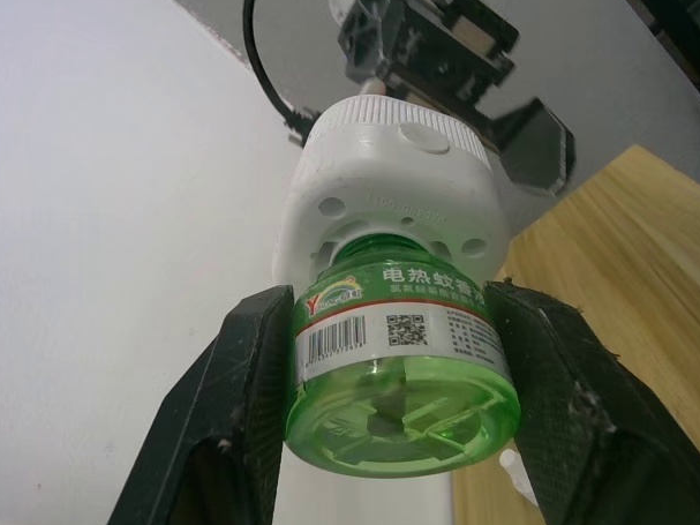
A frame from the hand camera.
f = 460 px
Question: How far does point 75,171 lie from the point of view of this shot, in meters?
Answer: 0.425

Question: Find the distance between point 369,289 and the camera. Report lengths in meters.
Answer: 0.077

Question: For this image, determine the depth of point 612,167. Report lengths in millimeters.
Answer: 536

